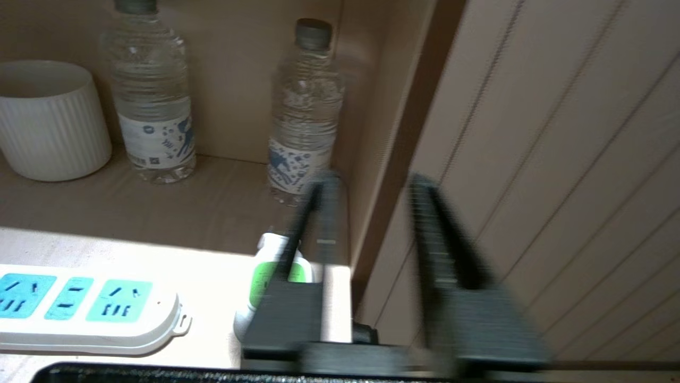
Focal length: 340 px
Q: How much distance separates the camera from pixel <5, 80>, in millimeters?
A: About 350mm.
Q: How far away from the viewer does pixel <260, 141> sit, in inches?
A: About 16.3in.
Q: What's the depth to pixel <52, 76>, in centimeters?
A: About 35.2cm.
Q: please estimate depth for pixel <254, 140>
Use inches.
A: About 16.3in.
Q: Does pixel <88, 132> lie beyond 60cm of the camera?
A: No.
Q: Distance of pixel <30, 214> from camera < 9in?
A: No.
